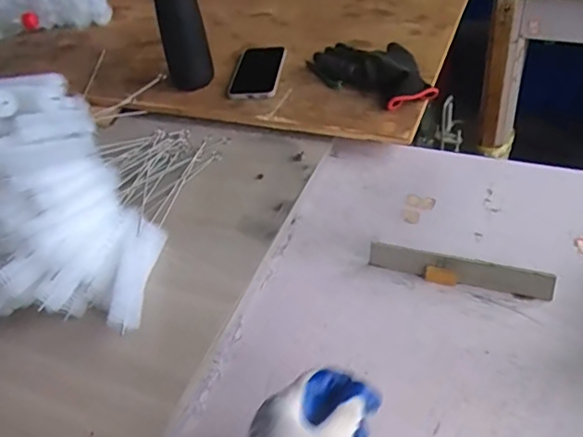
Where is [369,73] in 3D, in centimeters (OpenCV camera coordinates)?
(12.0, -22.2, 84.2)

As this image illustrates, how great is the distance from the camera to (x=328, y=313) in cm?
60.9

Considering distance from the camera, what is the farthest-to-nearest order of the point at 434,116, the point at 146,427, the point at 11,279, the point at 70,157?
the point at 434,116 > the point at 70,157 > the point at 11,279 > the point at 146,427

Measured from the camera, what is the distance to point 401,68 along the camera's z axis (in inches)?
32.34

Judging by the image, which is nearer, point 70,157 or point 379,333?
point 379,333

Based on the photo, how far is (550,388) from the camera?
1.713 feet

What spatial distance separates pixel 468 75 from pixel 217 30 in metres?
0.686

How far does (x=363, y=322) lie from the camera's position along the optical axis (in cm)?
59.5

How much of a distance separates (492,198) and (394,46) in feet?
1.127

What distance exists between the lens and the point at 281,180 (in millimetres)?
766

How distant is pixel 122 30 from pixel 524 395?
112.8cm

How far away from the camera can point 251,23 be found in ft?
3.753

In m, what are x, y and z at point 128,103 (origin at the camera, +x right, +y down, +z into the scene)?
(-0.275, -0.194, 0.923)

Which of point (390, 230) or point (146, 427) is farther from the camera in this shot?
point (390, 230)

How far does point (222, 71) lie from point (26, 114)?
1.193ft

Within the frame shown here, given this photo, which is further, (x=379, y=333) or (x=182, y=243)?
(x=182, y=243)

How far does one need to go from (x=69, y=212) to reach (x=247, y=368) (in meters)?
0.259

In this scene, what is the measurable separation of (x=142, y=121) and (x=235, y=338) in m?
0.474

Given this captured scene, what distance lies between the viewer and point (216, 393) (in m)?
0.559

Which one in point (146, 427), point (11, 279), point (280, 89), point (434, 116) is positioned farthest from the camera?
point (434, 116)

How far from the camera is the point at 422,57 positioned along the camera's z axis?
922 millimetres

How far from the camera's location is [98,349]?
1.881 ft

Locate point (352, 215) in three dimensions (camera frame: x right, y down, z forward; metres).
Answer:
(0.081, -0.004, 0.731)
